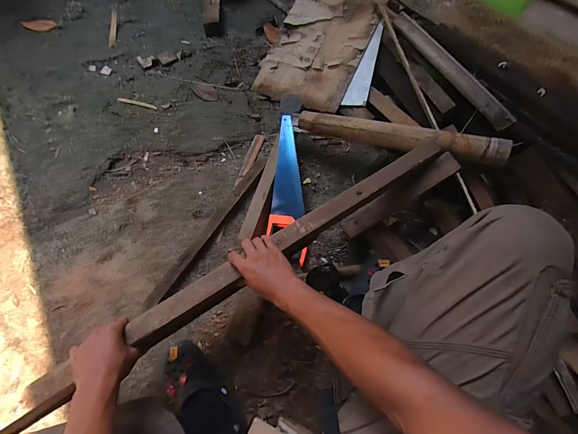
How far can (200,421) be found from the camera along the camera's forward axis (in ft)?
1.99

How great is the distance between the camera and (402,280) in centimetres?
50.5

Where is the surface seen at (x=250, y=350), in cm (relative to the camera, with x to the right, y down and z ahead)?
(-9.2, 31.7, 71.9)

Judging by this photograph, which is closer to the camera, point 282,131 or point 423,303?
point 423,303

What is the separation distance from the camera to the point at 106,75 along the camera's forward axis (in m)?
1.11

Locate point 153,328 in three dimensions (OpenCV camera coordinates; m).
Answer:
(-0.237, 0.194, 0.528)

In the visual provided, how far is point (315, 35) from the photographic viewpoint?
1.05 m

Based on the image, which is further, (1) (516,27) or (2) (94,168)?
(2) (94,168)

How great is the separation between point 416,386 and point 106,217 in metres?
0.89

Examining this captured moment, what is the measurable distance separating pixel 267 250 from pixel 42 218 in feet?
2.42

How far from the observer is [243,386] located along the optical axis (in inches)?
27.89

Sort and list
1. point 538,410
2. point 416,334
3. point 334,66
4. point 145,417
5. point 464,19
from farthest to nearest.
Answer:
point 334,66
point 464,19
point 538,410
point 145,417
point 416,334

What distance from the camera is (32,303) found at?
77.3 cm

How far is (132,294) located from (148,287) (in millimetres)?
42

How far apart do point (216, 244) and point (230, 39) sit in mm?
844

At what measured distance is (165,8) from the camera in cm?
125.9

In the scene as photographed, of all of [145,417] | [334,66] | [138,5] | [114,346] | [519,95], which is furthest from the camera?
[138,5]

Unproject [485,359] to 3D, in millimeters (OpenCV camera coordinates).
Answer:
(211, 152, 324)

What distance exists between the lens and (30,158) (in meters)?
0.94

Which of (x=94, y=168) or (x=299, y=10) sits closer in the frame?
(x=94, y=168)

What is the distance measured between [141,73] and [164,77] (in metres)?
0.09

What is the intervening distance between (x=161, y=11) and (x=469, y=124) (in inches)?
49.51

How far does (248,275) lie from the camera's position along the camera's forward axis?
1.697 feet
